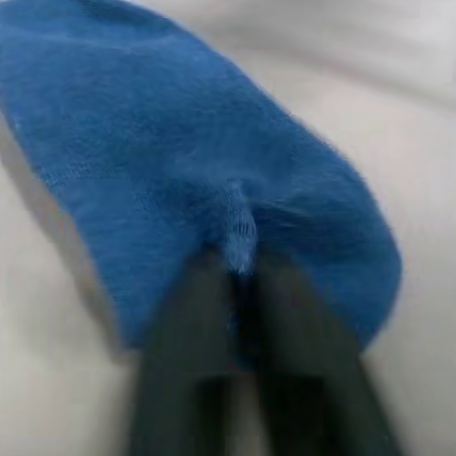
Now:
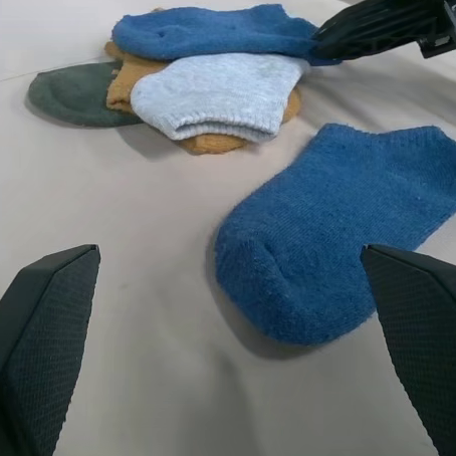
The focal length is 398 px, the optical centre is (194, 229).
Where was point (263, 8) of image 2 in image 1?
out of view
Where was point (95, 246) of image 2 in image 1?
on the gripper
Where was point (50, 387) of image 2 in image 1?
on the gripper
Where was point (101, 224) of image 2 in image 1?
out of view
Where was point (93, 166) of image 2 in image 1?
out of view
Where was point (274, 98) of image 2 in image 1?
out of view
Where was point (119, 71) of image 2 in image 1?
out of view
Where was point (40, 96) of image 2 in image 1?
out of view
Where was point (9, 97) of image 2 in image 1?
out of view
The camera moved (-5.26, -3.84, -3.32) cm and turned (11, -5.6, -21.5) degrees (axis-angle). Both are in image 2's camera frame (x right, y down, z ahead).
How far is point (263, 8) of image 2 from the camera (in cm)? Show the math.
Match in image 1: out of view, so can't triangulate
Estimated depth ≈ 30.9 cm
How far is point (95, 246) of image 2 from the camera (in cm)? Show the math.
Match in image 1: it moves with the camera, so can't triangulate
Estimated depth ≈ 10.2 cm
